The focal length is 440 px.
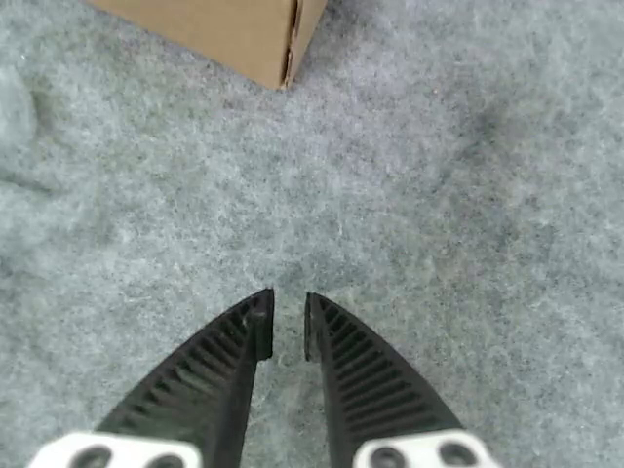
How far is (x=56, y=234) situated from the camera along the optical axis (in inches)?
6.10

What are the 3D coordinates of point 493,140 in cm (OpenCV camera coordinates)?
(7.0, -3.8, 17.8)

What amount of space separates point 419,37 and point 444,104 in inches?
1.15

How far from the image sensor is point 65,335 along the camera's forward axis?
0.150 meters

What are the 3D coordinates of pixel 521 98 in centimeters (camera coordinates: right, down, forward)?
(8.2, -5.6, 18.1)

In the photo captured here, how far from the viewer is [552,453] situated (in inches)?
6.22

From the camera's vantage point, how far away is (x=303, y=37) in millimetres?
151

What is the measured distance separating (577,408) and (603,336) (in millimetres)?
28

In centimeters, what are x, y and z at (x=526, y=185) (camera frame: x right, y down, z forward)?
(8.2, -2.0, 17.6)

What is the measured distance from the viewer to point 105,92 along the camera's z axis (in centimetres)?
16.3

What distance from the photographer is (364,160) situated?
17.0 cm

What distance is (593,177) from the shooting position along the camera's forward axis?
17.9 cm

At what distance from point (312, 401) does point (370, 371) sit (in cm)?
7.0

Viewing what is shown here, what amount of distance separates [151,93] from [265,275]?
8.0 centimetres

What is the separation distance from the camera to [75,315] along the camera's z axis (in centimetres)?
15.2

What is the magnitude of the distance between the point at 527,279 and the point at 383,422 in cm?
11.4

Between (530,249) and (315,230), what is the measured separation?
85mm

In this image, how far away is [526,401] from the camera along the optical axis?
0.161 m
